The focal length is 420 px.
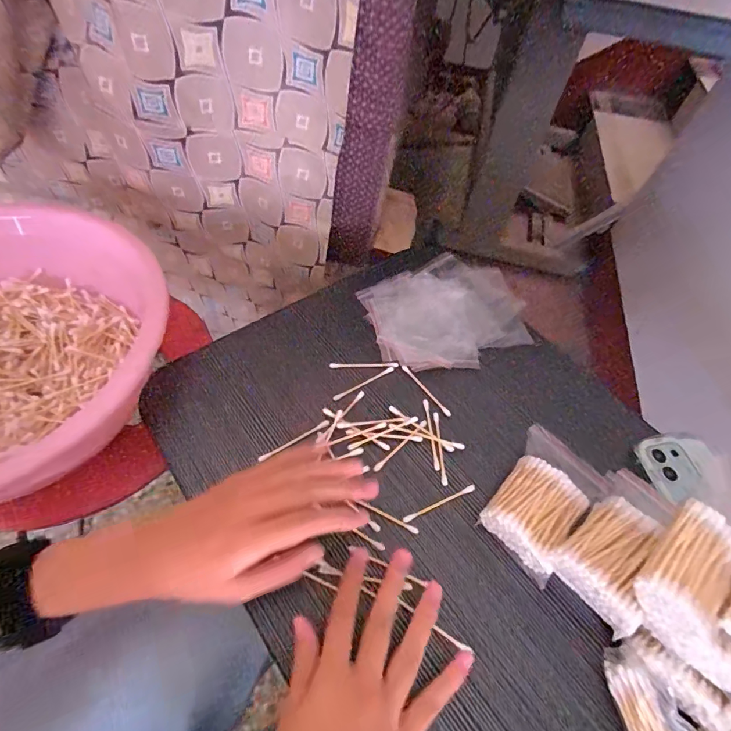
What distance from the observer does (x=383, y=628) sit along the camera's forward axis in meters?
0.280

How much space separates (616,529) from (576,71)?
1782mm

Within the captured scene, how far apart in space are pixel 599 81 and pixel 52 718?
204.7 centimetres

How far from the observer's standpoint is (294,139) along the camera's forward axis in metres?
0.493

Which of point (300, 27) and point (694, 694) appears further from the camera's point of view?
point (300, 27)

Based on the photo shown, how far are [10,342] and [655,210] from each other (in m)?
1.354

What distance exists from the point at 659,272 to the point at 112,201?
1.220 meters

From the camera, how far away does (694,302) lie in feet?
3.314

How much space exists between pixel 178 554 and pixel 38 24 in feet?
1.794

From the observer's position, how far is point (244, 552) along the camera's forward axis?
25.9 cm

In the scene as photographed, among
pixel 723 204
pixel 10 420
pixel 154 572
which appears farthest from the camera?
pixel 723 204

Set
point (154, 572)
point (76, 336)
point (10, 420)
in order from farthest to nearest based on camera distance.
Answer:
point (76, 336) > point (10, 420) > point (154, 572)

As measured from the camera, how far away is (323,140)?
0.485 metres

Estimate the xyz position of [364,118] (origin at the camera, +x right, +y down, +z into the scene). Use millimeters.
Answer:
(-1, -279, 470)

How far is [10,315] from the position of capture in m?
0.460

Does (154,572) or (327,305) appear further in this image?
(327,305)

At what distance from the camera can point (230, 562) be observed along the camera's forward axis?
25.8 cm

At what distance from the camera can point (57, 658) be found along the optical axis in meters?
0.333

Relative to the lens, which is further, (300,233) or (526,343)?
(300,233)

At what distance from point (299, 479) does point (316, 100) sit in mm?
407

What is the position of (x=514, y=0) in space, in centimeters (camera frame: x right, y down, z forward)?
(22.2, -54.3, 62.0)

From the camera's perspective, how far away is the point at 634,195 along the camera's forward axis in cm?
113.8

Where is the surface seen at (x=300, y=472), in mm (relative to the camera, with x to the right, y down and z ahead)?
(-45, 73, 285)
